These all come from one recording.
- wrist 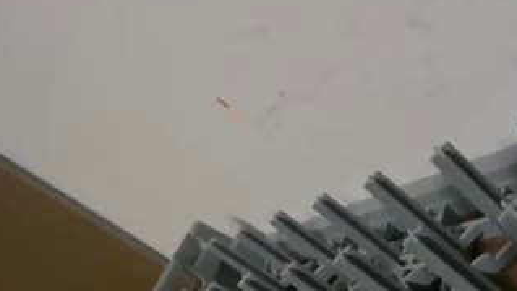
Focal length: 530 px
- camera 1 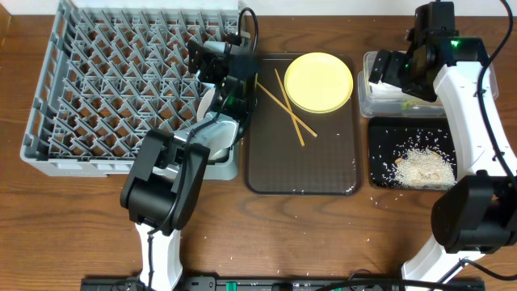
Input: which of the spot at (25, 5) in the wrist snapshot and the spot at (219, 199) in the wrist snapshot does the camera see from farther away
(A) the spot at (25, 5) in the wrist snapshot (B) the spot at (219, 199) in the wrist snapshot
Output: B
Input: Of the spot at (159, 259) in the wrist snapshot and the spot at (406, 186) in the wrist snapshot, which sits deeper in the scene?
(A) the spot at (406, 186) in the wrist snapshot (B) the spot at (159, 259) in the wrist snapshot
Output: B
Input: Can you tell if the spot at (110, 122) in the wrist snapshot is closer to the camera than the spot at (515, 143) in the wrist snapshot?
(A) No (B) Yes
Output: A
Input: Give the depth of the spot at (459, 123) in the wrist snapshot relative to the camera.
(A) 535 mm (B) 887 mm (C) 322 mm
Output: C
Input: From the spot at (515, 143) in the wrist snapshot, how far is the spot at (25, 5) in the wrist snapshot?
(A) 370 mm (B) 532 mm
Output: A
